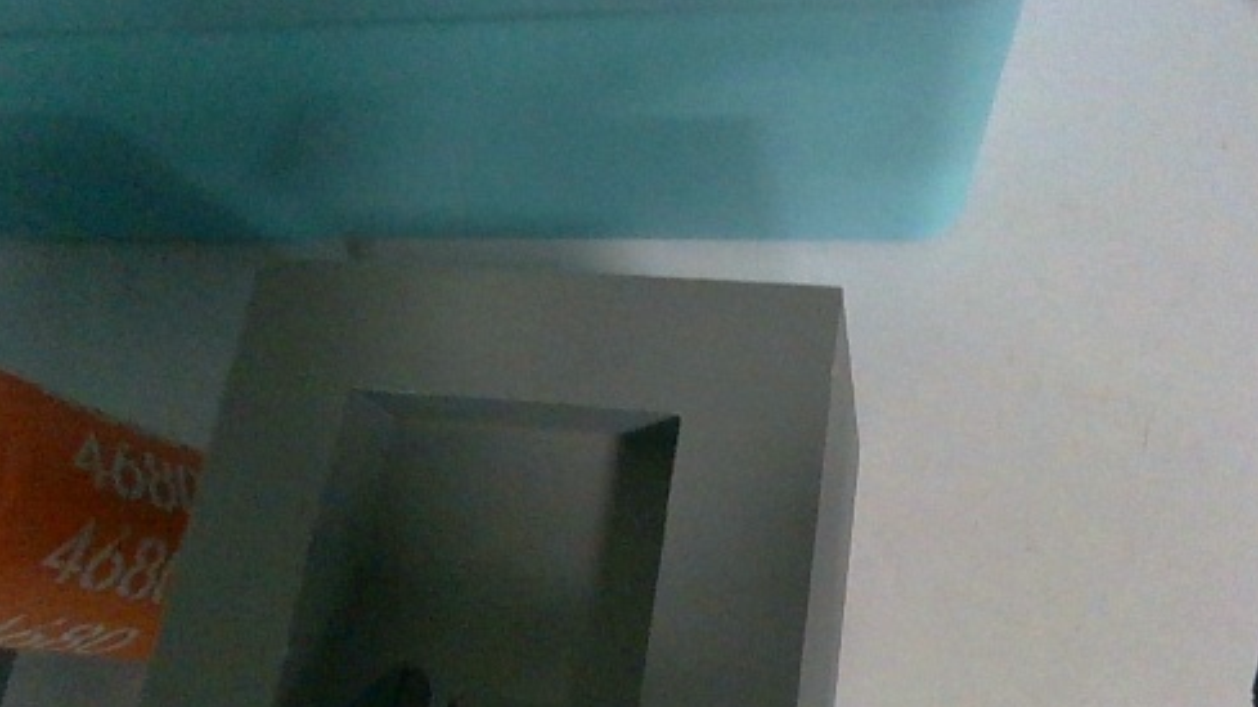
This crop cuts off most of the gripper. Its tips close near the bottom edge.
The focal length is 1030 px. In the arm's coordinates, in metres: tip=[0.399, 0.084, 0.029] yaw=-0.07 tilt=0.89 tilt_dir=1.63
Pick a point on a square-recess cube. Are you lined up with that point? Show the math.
Square-recess cube: at (719, 590)
Where the gripper would land if it went straight down: (815, 704)
Error right in the picture: about -0.012 m
Error up in the picture: about 0.014 m
Picture right, in the arm's axes = (cos(yaw), sin(yaw)) = (cos(-0.07), sin(-0.07)) = (0.998, -0.070)
Picture up, in the arm's axes = (-sin(yaw), cos(yaw)) = (0.070, 0.998)
Move = error right * picture right + error up * picture up = -0.012 * (0.998, -0.070) + 0.014 * (0.070, 0.998) = (-0.011, 0.015) m
New position = tip + move = (0.399, 0.084) + (-0.011, 0.015) = (0.388, 0.099) m
Length of the move = sqrt((-0.011)^2 + 0.015^2) = 0.019 m
Lined up (within 0.02 m)? 0.019 < 0.02, so yes
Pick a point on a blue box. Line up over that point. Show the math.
Blue box: at (464, 101)
Where the gripper would land if it went straight down: (815, 704)
Error right in the picture: about -0.059 m
Error up in the picture: about 0.103 m
Picture right, in the arm's axes = (cos(yaw), sin(yaw)) = (cos(-0.07), sin(-0.07)) = (0.998, -0.070)
Picture up, in the arm's axes = (-sin(yaw), cos(yaw)) = (0.070, 0.998)
Move = error right * picture right + error up * picture up = -0.059 * (0.998, -0.070) + 0.103 * (0.070, 0.998) = (-0.052, 0.107) m
New position = tip + move = (0.399, 0.084) + (-0.052, 0.107) = (0.347, 0.191) m
Length of the move = sqrt((-0.052)^2 + 0.107^2) = 0.119 m
Lined up before the move (within 0.02 m)? 0.119 >= 0.02, so no
